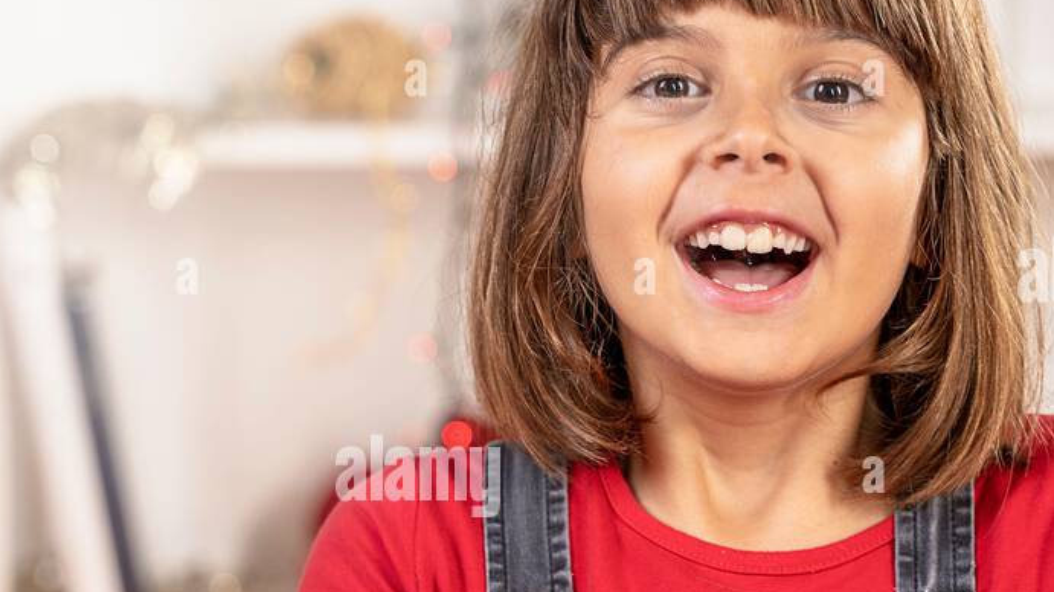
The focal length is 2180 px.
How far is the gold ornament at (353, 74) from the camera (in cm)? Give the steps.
Edge pixels: (279, 69), (428, 70)
Physical span ≈ 14.8 cm
Span in the image = √((428 - 279)² + (70 - 69)²) = 149 px
Depth = focal length · physical span / span in the image = 2180 · 14.8 / 149 = 216.5 cm
